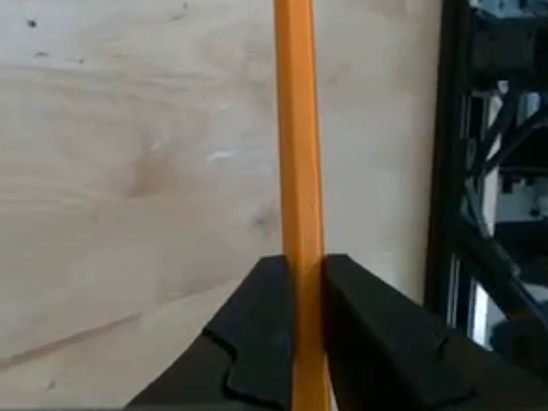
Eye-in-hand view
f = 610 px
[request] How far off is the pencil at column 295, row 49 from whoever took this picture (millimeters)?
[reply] 107
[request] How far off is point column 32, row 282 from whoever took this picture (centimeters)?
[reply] 19.8
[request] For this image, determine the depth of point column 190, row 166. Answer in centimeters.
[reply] 25.3
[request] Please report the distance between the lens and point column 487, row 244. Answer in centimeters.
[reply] 47.0
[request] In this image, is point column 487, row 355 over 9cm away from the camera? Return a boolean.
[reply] False
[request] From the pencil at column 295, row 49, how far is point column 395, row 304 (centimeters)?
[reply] 4.9
